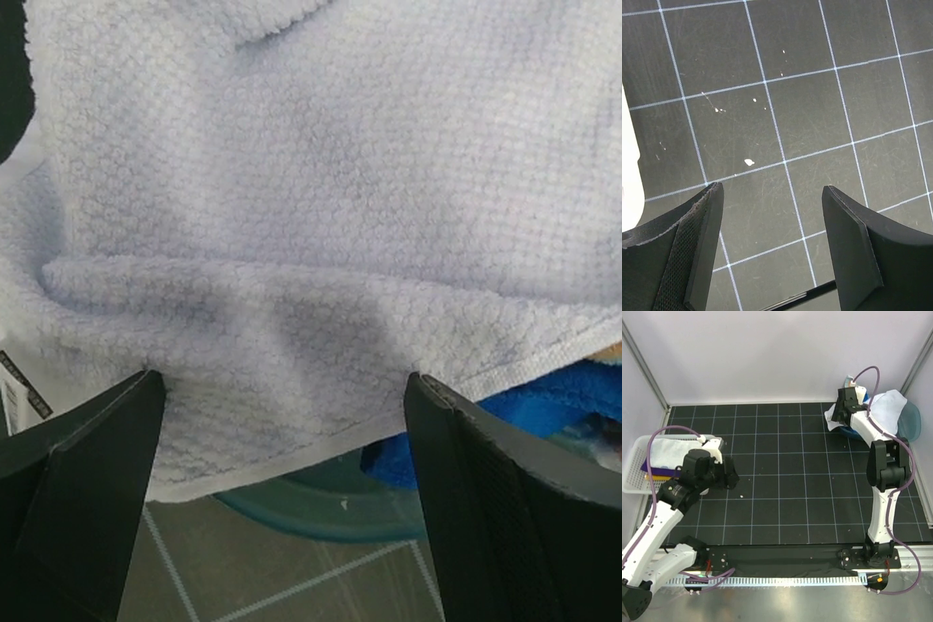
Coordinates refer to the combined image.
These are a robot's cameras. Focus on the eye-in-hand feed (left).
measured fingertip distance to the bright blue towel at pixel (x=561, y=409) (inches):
4
